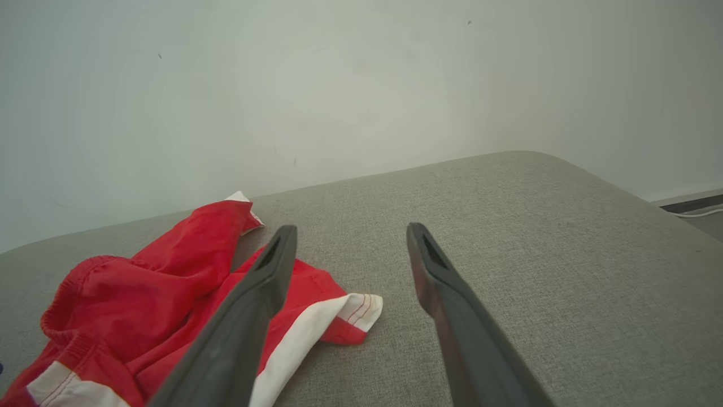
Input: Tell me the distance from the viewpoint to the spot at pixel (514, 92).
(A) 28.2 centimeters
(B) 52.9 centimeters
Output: B
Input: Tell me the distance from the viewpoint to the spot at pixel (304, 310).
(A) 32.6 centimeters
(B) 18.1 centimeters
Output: B
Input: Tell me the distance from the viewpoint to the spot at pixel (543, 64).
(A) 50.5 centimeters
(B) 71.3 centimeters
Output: A
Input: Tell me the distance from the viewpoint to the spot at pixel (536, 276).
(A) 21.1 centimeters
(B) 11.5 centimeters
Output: A
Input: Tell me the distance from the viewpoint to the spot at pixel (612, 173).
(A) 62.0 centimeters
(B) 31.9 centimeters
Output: A
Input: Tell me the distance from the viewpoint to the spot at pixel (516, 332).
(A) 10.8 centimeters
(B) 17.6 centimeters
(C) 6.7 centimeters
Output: B
